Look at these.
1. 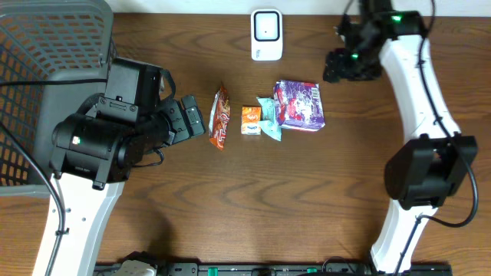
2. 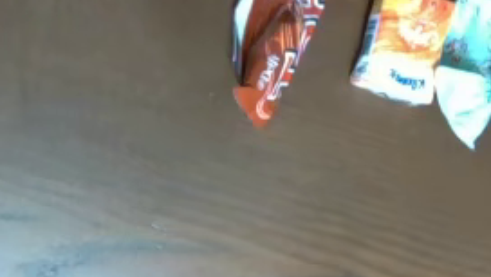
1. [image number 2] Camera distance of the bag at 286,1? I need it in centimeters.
37.2
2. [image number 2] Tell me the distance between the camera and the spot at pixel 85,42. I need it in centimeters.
36.8
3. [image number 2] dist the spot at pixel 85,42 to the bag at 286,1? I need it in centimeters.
12.7
